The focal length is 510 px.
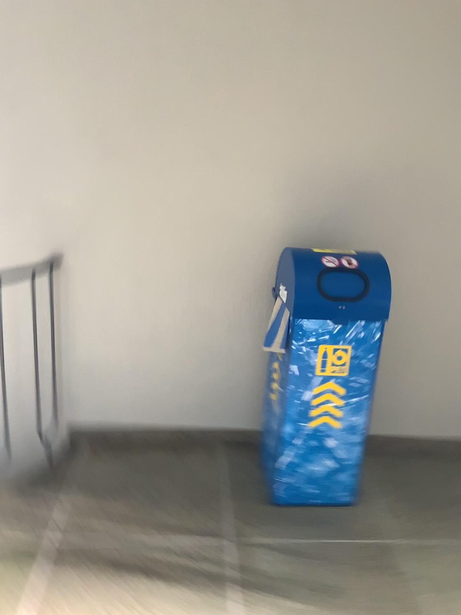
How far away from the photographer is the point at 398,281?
2471mm

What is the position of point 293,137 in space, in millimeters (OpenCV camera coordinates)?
(269, -739, 2252)

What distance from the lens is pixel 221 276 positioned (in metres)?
2.41

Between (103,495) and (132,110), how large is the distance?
1645mm

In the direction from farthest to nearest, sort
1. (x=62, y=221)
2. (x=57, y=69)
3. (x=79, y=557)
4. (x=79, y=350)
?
(x=79, y=350) > (x=62, y=221) > (x=57, y=69) > (x=79, y=557)

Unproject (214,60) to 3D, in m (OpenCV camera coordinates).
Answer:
(-0.07, -1.02, 2.14)

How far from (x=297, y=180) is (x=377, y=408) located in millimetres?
1235

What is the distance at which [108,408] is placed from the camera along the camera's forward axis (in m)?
2.56

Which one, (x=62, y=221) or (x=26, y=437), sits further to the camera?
(x=26, y=437)

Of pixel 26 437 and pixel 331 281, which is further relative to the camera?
pixel 26 437

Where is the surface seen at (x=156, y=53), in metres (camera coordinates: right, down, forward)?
(-0.31, -1.04, 2.12)

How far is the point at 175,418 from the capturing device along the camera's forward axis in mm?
2605

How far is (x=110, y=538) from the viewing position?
77.5 inches

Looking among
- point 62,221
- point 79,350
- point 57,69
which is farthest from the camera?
point 79,350

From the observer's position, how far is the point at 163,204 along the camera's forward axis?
2.30m

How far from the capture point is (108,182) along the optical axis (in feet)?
7.39

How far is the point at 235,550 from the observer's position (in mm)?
1936

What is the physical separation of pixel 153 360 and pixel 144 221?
676 mm

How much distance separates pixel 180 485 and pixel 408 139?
6.07 feet

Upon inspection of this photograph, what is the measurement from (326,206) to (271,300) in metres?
0.50

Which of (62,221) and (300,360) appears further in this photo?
(62,221)

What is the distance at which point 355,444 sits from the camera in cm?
213

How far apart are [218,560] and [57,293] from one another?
1339 mm
